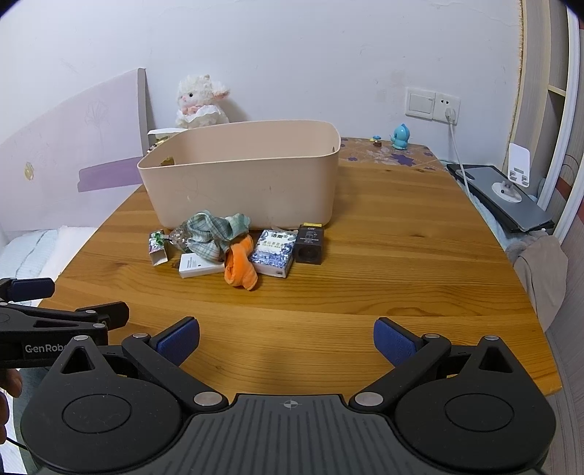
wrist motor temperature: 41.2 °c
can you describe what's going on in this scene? A wooden table stands against a pale wall, with a large open beige bin near the back and a small cluster of packets and crumpled cloth-like items in front of it. A soft toy and a little blue figure are near the back edge, and a cable runs from a wall socket on the right. Black gripper parts with blue tips reach in from the bottom of the view.
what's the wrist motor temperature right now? The wrist motor is at 41.2 °c.
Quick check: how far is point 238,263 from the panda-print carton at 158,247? approx 13.6 centimeters
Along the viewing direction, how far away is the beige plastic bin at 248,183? The depth is 33.7 centimeters.
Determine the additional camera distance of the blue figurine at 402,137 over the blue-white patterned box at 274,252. 31.7 centimeters.
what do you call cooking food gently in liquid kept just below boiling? simmering
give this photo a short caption A beige bin and a handful of small items sit on a wooden table in front of a robot gripper.
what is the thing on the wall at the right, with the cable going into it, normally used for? supplying electrical power
